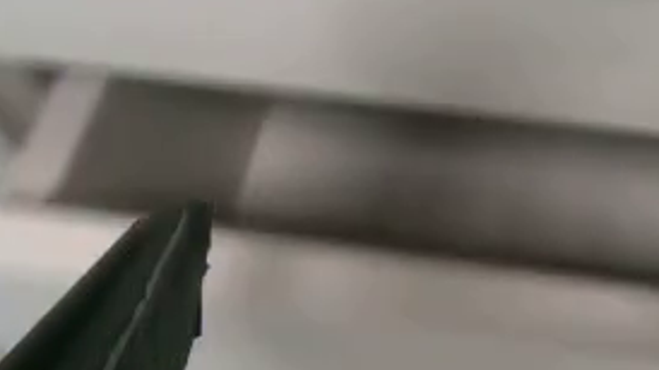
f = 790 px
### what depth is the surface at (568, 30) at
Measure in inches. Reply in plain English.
I'd say 7.4 inches.

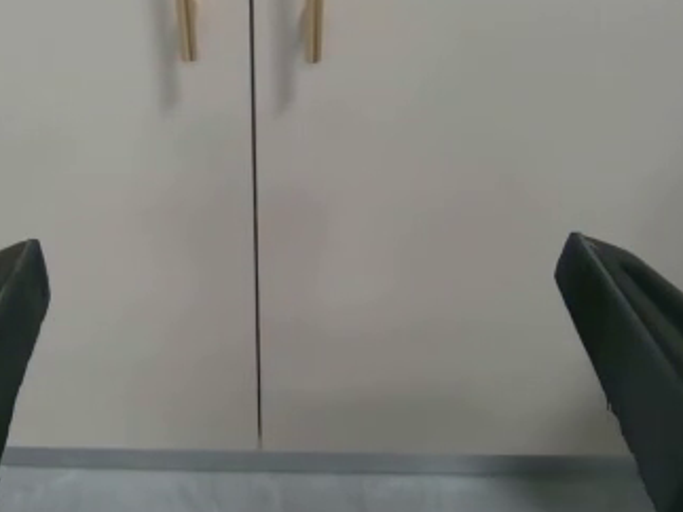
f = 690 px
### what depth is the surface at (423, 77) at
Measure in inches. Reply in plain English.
I'd say 20.0 inches.

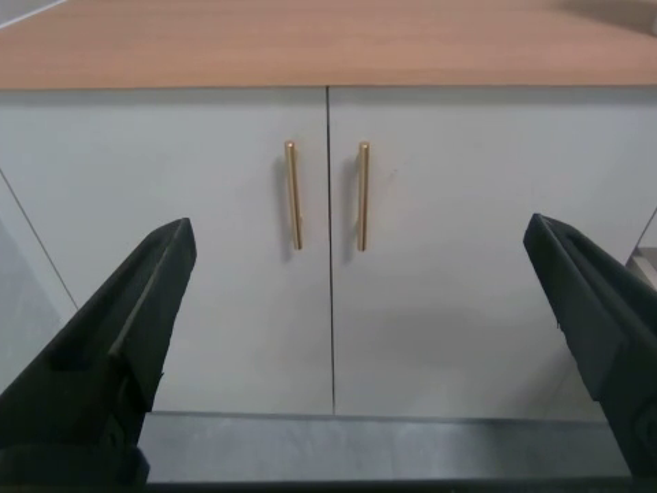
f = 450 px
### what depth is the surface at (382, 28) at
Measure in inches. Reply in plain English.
I'd say 22.6 inches.

